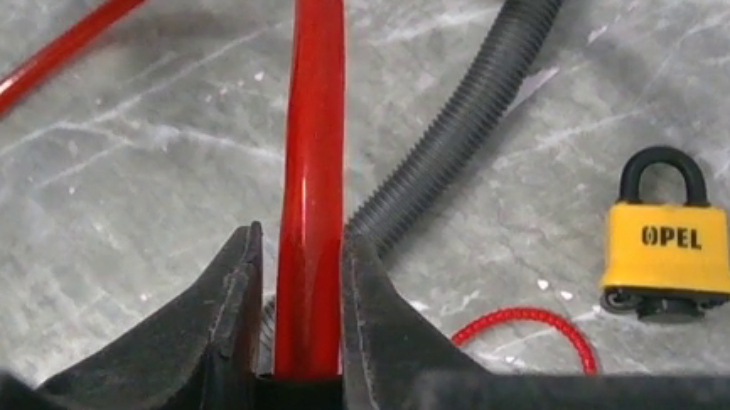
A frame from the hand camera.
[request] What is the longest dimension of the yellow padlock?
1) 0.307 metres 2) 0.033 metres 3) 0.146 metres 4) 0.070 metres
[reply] 4
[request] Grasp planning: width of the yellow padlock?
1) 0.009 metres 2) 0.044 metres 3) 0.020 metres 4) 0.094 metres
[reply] 2
